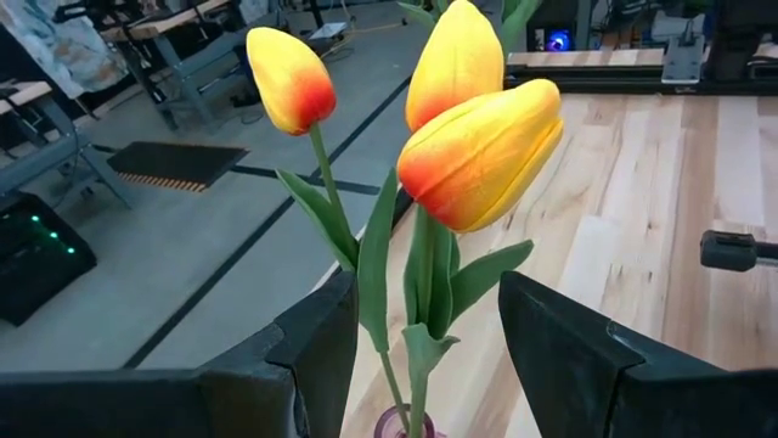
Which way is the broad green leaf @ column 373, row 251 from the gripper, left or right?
Left

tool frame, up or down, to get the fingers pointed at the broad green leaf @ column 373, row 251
Down

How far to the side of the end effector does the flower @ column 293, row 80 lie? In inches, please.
2.0 in to the left

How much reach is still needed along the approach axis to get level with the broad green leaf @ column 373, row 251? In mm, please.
73 mm

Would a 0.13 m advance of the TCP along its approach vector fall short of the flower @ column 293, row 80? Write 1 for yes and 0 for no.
0

